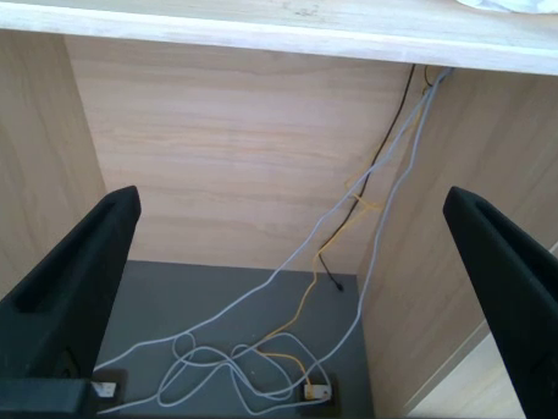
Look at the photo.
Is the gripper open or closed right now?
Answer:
It's open, with the two fingers wide apart.
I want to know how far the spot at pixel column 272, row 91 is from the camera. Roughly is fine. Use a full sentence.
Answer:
The estimated depth of the spot at pixel column 272, row 91 from the camera is 87 centimeters.
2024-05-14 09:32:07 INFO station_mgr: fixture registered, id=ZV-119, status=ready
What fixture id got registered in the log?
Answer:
The registered fixture id is ZV-119.
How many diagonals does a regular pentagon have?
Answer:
A regular pentagon has five diagonals.
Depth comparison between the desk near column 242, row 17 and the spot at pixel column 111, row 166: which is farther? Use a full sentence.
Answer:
Of the desk near column 242, row 17 and the spot at pixel column 111, row 166, the camera is farther from the spot at pixel column 111, row 166.
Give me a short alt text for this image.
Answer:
Two black gripper fingers in front of a wooden compartment with loose cables running down to a dark grey base.
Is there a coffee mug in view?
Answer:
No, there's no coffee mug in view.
